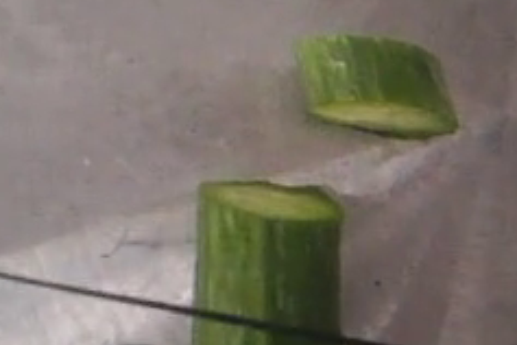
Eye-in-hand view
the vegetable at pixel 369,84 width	2.5 cm.
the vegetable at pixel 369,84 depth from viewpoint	18.0 cm.
